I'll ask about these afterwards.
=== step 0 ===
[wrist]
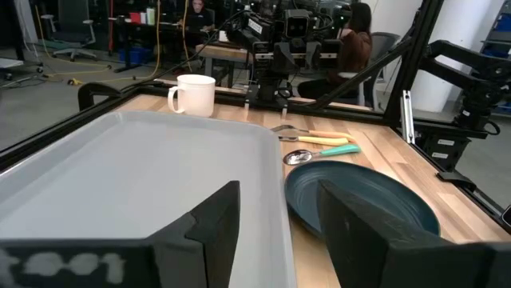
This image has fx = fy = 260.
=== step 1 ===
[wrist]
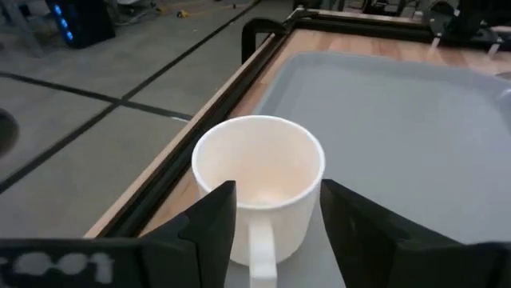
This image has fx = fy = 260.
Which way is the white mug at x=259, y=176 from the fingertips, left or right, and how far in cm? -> left 0.8 centimetres
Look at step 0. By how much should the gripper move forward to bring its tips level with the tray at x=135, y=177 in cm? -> approx. 24.8 centimetres
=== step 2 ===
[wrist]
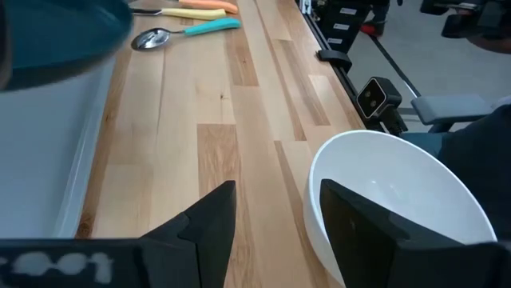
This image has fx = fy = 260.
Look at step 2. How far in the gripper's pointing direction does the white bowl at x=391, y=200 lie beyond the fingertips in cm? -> approx. 12.8 centimetres
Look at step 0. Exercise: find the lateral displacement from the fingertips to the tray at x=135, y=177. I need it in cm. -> left 19.1 centimetres
